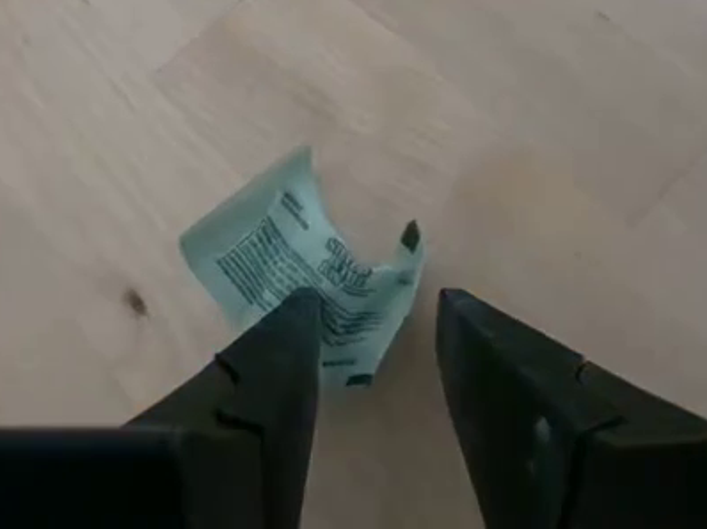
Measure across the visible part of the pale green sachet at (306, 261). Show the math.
Physical size ≈ 4.4 cm
Edges: (222, 203), (399, 325)
Apparent size = √((399 - 222)² + (325 - 203)²) = 215 px
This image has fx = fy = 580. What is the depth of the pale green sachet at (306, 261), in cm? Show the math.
Distance from the camera = focal length · physical size / apparent size = 580 · 4.4 / 215 = 11.9 cm
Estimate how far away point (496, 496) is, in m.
0.080
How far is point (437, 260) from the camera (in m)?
0.114
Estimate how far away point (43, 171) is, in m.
0.131
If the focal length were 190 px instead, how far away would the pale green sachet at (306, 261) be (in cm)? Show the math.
Distance from the camera = focal length · physical size / apparent size = 190 · 4.4 / 215 = 3.9 cm
